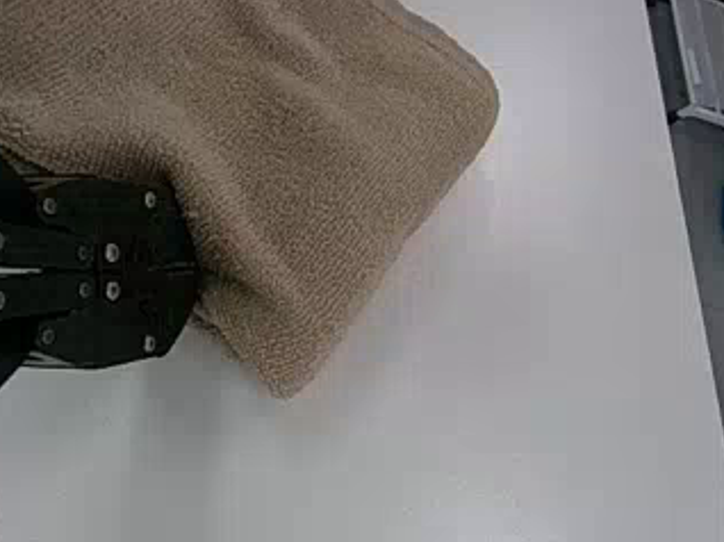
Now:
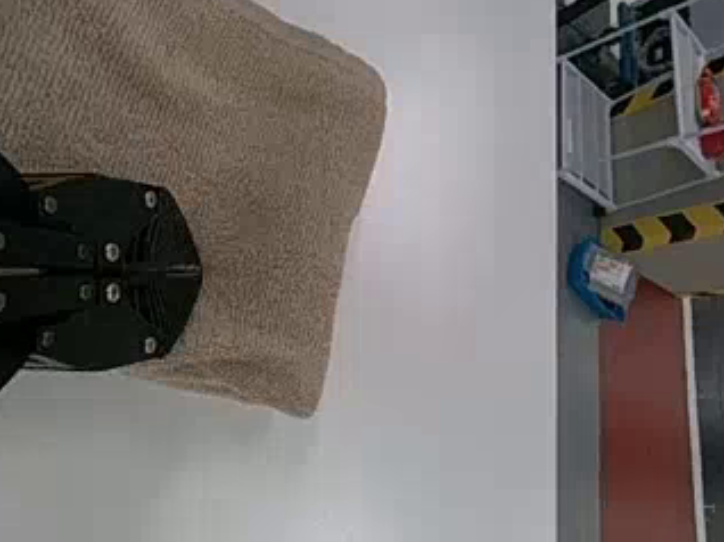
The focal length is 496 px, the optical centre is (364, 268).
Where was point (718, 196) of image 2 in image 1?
out of view
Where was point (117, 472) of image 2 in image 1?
[177, 461]
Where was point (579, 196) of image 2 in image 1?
[721, 132]
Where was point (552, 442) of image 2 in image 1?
[710, 401]
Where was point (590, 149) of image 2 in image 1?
out of view
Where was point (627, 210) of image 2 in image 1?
out of view
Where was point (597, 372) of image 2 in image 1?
out of view
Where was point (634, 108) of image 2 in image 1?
out of view
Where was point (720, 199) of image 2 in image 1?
out of view
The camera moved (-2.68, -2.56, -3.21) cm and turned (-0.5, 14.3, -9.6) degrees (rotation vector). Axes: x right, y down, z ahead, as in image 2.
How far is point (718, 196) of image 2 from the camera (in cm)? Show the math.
Same point in image 1: out of view, so can't triangulate
Depth by eye ≈ 180.1 cm
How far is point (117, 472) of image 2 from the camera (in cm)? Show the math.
Same point in image 1: (177, 461)
Lens distortion: small
With the camera's turn undone = (177, 461) rotated by (0.5, -14.3, 9.6) degrees = (-17, 435)
Shift in x = -17 - 117 = -134 px
Pixels from centre = -17 - 364 = -381 px
Depth = (focal length * move right - pixels from centre * move ahead) / shift = (496 * (-2.68) - (-381) * (-3.21)) / (-134) = (-1329.28 - 1223.01) / (-134) = -2552.29 / (-134) = 19.0 cm
